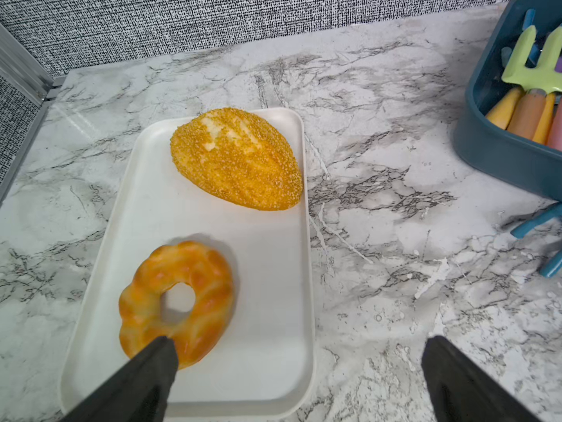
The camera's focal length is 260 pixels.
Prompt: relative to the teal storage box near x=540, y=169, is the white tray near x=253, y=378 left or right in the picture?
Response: left

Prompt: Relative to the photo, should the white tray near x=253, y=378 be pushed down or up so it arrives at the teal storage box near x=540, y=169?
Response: up

